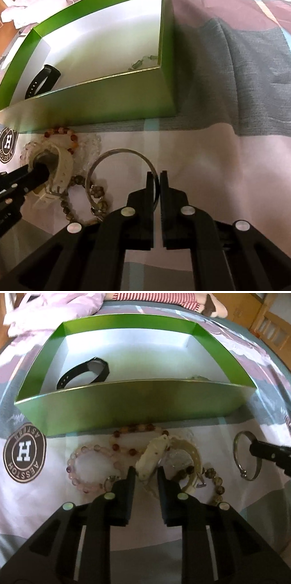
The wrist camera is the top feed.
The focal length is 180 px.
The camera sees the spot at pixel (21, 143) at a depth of 24 cm.
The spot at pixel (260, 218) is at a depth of 11 cm.
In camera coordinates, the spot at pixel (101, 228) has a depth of 7 cm.
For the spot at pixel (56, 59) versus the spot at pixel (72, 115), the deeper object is the spot at pixel (56, 59).
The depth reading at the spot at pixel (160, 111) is 16 cm.
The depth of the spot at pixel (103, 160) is 18 cm.
